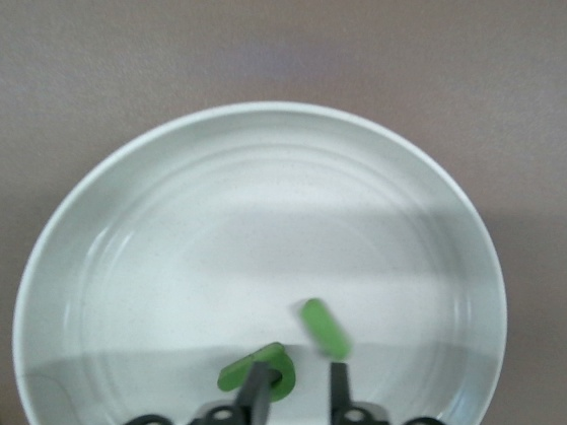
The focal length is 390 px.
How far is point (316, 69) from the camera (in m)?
0.167
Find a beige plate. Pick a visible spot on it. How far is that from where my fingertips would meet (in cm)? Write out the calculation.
Where the fingertips would meet: at (301, 387), depth ≈ 16.4 cm
Beige plate: at (122, 203), depth ≈ 15.6 cm
Ahead = object depth - fingertip depth = 15.6 - 16.4 = -0.8 cm
Right of the fingertips ≈ -7.1 cm
Down from the fingertips ≈ -7.6 cm
Straight-line distance = √(ahead² + right² + down²) = √((-0.8)² + (-7.1)² + (-7.6)²) = 10.4 cm
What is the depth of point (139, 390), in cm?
17.5
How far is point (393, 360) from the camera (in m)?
0.193
